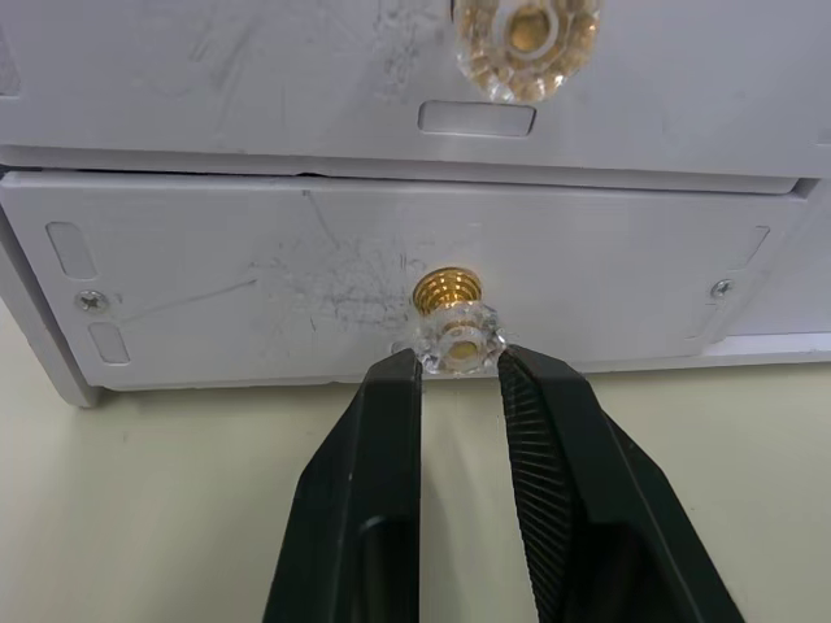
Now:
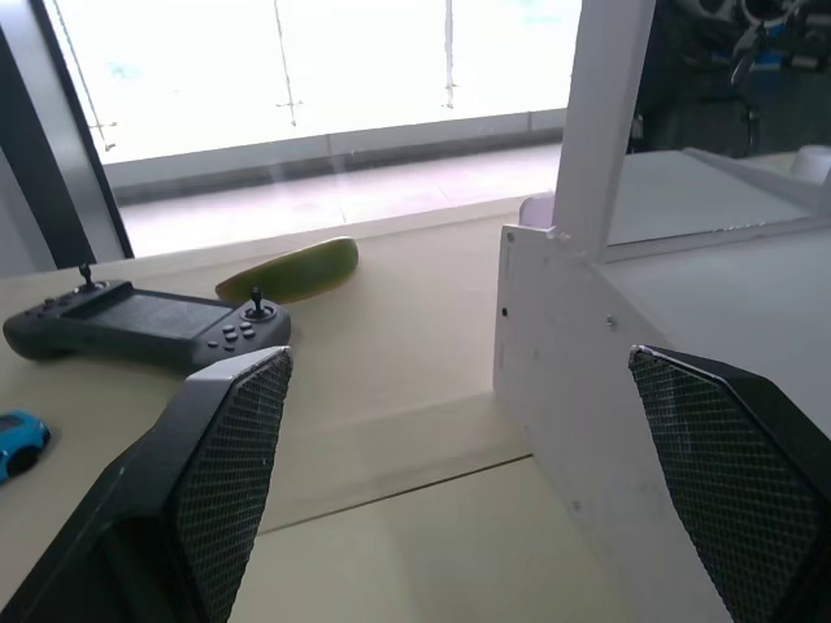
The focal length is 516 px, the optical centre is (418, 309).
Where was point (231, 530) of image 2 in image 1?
on the gripper
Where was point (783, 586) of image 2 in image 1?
on the gripper
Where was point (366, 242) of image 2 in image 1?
out of view
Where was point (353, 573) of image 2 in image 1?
out of view
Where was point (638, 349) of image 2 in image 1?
on the gripper
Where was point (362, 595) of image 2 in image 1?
out of view
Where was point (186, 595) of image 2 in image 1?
on the gripper
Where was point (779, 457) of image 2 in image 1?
on the gripper
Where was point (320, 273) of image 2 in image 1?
out of view
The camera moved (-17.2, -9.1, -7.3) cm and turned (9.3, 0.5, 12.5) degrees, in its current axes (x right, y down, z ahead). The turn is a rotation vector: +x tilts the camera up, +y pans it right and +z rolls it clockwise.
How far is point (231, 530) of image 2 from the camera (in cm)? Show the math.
In image 1: it moves with the camera, so can't triangulate
Depth: about 7.0 cm
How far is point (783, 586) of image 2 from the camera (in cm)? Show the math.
In image 1: it moves with the camera, so can't triangulate
Depth: about 6.2 cm
